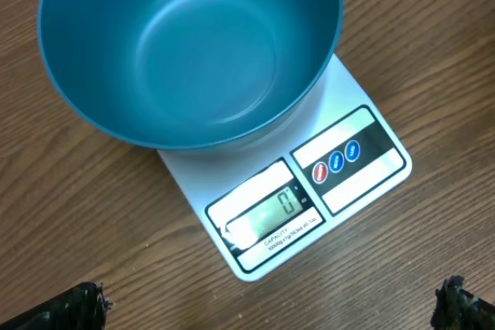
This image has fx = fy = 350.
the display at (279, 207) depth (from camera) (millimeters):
248
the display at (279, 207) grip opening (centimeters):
2.1
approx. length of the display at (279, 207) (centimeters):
5.4
